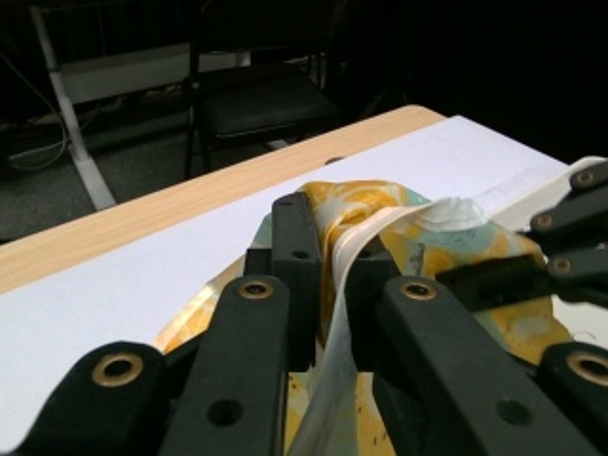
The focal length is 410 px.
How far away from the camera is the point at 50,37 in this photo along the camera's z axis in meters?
1.530

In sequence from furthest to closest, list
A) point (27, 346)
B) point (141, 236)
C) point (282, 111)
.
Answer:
point (282, 111)
point (141, 236)
point (27, 346)

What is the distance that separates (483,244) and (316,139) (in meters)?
0.515

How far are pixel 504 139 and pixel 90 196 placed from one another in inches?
56.11

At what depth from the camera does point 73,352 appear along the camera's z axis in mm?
310

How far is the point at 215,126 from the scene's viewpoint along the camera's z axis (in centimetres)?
111.0

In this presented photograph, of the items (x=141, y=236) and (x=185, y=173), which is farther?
(x=185, y=173)

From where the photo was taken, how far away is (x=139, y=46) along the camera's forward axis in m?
1.716

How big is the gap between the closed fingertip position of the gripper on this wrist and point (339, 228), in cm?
1.9

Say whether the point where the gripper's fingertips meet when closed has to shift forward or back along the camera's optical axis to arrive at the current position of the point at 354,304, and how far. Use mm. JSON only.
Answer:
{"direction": "back", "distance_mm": 31}

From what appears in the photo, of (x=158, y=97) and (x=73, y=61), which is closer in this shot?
(x=73, y=61)

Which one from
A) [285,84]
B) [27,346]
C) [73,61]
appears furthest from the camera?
[73,61]

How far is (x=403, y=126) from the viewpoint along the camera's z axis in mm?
673

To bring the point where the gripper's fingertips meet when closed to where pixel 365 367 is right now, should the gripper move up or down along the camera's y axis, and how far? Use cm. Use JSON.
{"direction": "down", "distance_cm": 2.1}

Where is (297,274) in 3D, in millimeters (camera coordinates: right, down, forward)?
(-1, 9, 84)

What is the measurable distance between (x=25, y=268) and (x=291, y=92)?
3.335 ft

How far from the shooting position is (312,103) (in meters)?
1.220

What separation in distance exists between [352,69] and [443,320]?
52.72 inches

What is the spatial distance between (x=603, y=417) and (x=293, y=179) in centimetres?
47.1

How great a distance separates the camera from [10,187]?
154.7 cm

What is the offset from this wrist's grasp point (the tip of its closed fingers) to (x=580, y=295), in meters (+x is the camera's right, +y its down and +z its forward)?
(0.090, 0.016, 0.031)

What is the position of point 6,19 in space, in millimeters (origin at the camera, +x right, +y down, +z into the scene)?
(-1112, -779, 1480)

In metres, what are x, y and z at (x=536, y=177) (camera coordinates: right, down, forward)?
(0.299, -0.065, 0.543)

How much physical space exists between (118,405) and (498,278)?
0.127 m

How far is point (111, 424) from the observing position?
1.91 inches

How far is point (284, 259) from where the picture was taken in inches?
3.29

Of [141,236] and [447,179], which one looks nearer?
[141,236]
